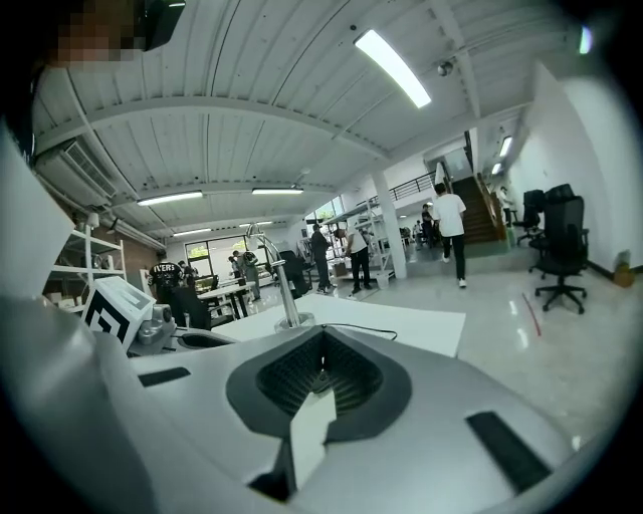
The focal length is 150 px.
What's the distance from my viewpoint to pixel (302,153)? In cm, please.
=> 239.5 cm
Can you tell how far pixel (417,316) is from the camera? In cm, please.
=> 37.9 cm
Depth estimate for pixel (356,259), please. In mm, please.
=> 2934 mm
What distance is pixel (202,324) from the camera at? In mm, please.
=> 1307 mm
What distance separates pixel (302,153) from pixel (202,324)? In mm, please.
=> 2944 mm
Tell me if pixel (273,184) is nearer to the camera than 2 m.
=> No
